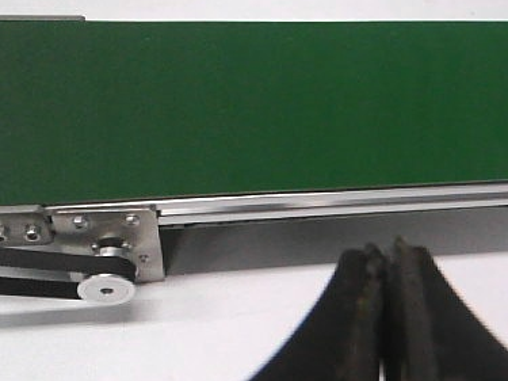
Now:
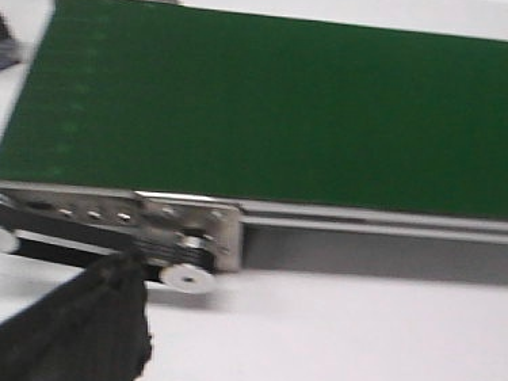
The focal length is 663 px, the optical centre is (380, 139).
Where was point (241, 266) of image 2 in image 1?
[165, 273]
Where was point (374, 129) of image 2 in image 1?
[290, 120]
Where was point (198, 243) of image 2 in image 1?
[115, 252]
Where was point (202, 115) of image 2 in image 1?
[111, 124]
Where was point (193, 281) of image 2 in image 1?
[112, 292]
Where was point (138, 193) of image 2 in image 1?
[47, 207]
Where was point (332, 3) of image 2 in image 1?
[251, 10]
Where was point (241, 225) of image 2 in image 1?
[160, 228]
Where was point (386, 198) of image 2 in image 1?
[305, 184]
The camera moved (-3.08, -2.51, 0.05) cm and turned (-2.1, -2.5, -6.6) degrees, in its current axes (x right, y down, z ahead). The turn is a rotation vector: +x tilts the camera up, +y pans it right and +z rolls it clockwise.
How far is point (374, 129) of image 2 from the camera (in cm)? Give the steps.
Match in image 1: (290, 120)
Lens distortion: small
Corrected for the turn = (290, 120) rotated by (2.1, 2.5, 6.6) degrees = (323, 87)
Disparity in x = 323 − 374 = -51 px
Pixels from centre = 323 − 380 = -57 px
Depth = (focal length × move right − pixels from centre × move ahead) ÷ disparity = (663 × (-3.08) − (-57) × 0.05) ÷ (-51) = (-2042.04 − (-2.85)) ÷ (-51) = -2039.19 ÷ (-51) = 40.0 cm
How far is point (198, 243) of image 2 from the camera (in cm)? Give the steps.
Match in image 1: (115, 252)
Lens distortion: small
Corrected for the turn = (115, 252) rotated by (2.1, 2.5, 6.6) degrees = (140, 197)
Disparity in x = 140 − 198 = -58 px
Pixels from centre = 140 − 380 = -240 px
Depth = (focal length × move right − pixels from centre × move ahead) ÷ disparity = (663 × (-3.08) − (-240) × 0.05) ÷ (-58) = (-2042.04 − (-12)) ÷ (-58) = -2030.04 ÷ (-58) = 35.0 cm
